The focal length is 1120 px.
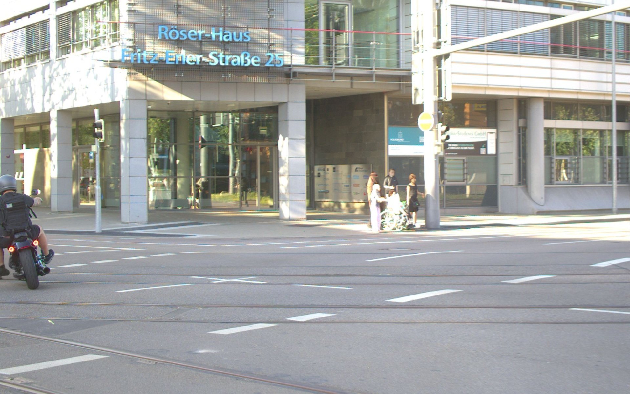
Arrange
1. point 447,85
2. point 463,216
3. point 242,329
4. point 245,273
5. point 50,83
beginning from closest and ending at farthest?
point 242,329 < point 245,273 < point 447,85 < point 463,216 < point 50,83

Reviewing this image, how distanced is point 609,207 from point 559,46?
21.6 ft

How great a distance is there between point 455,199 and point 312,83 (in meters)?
7.52

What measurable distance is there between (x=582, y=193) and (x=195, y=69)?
52.2 ft

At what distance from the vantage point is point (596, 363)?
8.63m

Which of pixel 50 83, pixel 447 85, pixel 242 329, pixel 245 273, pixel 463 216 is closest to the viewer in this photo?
pixel 242 329

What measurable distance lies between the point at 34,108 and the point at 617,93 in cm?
2222

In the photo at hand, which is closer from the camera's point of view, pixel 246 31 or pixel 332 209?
pixel 246 31

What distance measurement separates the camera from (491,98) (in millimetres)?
41687

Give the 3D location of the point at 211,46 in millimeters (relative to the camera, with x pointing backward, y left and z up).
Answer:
(-34995, 3162, 4542)

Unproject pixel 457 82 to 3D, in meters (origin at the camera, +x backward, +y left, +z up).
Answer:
(-35.06, -4.50, 3.42)

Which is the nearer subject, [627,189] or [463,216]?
[463,216]

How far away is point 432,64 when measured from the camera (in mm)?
36388

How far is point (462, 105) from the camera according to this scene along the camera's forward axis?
4119 centimetres

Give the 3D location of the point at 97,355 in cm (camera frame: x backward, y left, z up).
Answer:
(-920, 176, -132)

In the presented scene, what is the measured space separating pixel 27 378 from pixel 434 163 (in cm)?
3319

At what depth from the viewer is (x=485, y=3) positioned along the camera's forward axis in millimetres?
38747

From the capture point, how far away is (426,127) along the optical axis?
40358 mm

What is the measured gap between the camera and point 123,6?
122 feet

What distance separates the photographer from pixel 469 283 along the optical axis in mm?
15058

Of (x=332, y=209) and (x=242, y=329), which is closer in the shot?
(x=242, y=329)

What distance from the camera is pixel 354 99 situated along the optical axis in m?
41.8

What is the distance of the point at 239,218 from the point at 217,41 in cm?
582
